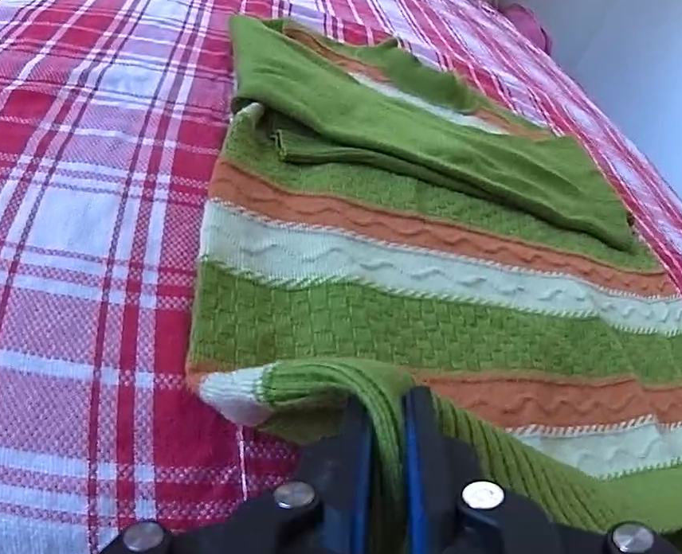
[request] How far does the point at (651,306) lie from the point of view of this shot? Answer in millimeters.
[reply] Approximately 336 millimeters.
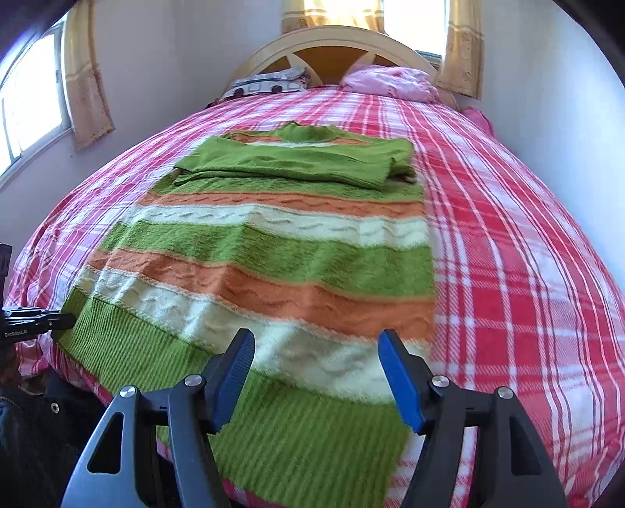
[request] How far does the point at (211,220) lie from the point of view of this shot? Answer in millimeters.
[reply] Approximately 234 millimeters.
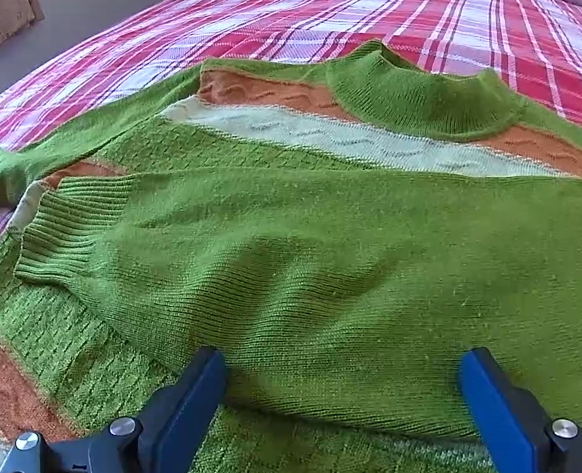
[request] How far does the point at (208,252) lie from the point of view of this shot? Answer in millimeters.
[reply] Approximately 138 millimeters.
